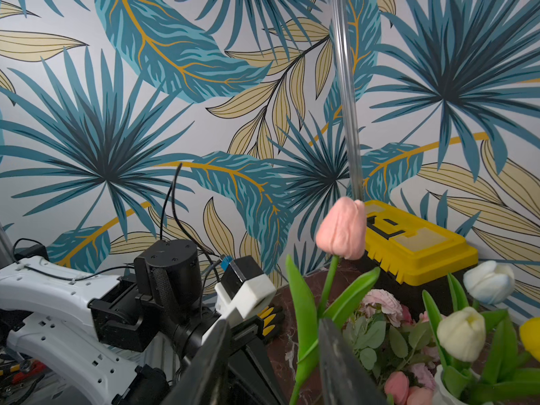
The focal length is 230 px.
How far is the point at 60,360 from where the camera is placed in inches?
14.01

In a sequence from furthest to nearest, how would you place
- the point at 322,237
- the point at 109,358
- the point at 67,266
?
the point at 67,266
the point at 109,358
the point at 322,237

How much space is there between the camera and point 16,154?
0.518 meters

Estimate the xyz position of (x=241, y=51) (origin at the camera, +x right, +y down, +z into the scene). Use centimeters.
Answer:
(-8.1, -39.9, 63.8)

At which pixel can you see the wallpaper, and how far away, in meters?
[105, 157], 0.578 meters

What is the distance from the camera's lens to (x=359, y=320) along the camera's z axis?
0.472 metres

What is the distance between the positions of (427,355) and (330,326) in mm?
478

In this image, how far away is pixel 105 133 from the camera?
56.7cm

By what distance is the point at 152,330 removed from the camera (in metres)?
0.291

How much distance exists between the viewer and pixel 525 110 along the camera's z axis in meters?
0.417

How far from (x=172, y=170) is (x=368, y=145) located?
2.092ft

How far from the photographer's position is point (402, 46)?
1.921 feet

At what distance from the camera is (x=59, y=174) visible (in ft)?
1.813

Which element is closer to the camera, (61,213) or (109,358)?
(109,358)

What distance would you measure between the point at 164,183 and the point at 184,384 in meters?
0.644

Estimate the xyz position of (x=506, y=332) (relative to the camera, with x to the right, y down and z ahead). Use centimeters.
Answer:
(23.1, 11.8, 22.0)

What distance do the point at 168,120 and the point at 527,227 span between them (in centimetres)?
85.1

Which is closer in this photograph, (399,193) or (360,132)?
(399,193)
